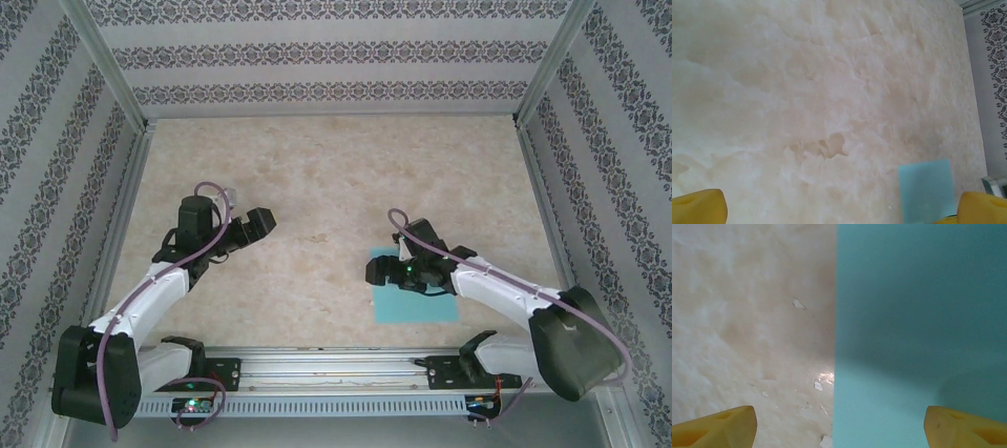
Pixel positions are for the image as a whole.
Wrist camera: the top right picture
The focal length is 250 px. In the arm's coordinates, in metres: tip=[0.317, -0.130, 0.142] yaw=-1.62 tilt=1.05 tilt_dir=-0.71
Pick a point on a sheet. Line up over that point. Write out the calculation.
Sheet: at (926, 195)
Going straight down, the gripper lands at: (710, 194)
Error right in the image ≈ 0.335 m
Error up in the image ≈ -0.006 m
Image right, in the arm's axes = (cos(yaw), sin(yaw)) = (cos(-1.62), sin(-1.62)) = (-0.049, -0.999)
Image up, in the arm's axes = (-sin(yaw), cos(yaw)) = (0.999, -0.049)
Move = error right × image right + error up × image up = 0.335 × (-0.049, -0.999) + (-0.006) × (0.999, -0.049) = (-0.022, -0.334) m
Goal = tip + move = (0.317, -0.130) + (-0.022, -0.334) = (0.295, -0.464) m
Length of the move = √((-0.022)² + (-0.334)²) = 0.335 m
Lined up to begin with (within 0.02 m)? 0.335 ≥ 0.02, so no
